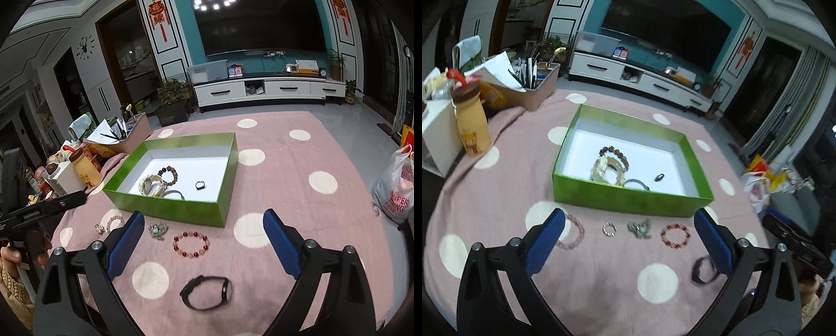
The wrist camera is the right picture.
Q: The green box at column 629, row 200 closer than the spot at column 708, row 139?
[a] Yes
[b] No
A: a
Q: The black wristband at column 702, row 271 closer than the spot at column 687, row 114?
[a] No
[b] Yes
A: b
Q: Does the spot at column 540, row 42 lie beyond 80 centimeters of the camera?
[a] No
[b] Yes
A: b
